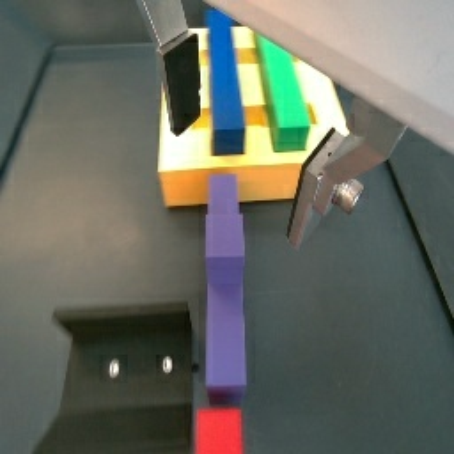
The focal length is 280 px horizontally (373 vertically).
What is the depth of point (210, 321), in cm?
22.3
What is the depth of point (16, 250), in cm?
32.4
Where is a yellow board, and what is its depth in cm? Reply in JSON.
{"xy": [187, 162], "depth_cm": 31.4}
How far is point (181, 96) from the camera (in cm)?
16.5
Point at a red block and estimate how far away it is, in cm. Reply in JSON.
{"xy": [220, 431], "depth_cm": 19.0}
